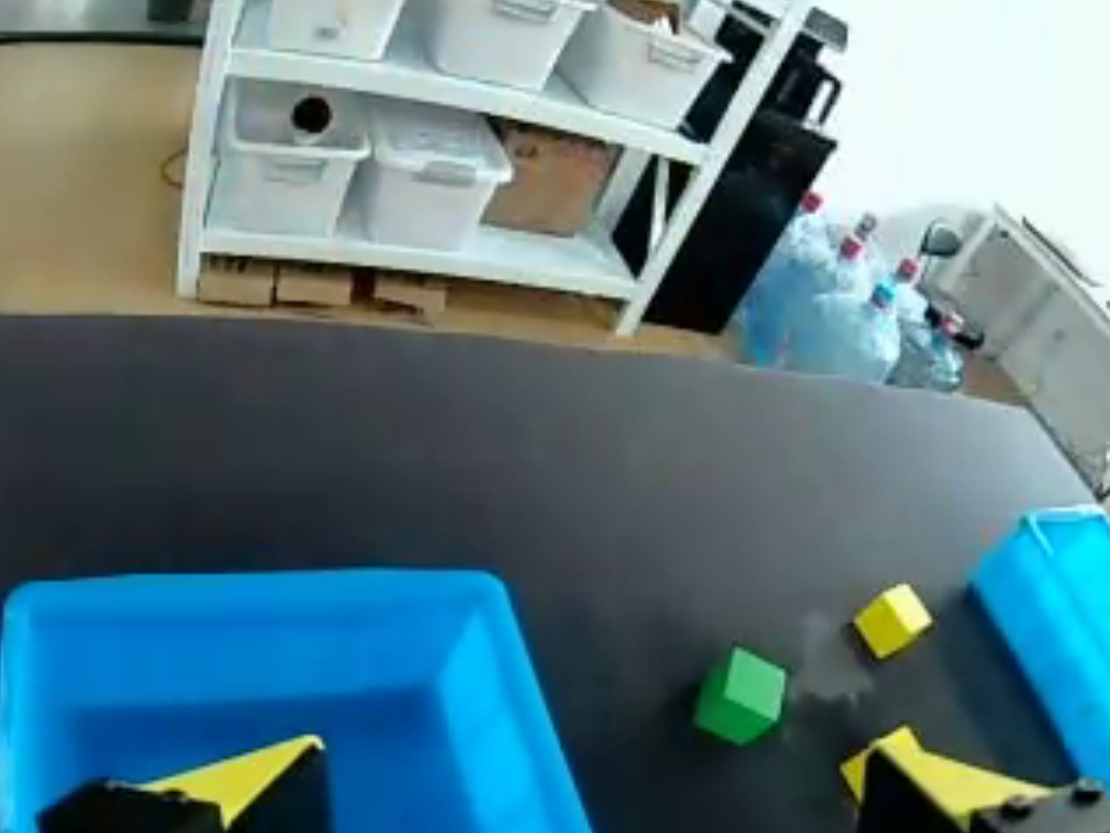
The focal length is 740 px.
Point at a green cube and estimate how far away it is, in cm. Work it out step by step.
Position in the image: (744, 694)
Endpoints: (722, 738), (761, 659)
Size in pixels = √((761 − 722)² + (738 − 659)²) = 88 px
Real size ≈ 4.1 cm
Depth = focal length × real size ÷ size in pixels = 740 × 4.1 ÷ 88 = 34.5 cm
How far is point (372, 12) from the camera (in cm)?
109.2
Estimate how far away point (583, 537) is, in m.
0.38
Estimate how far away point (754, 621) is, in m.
0.39
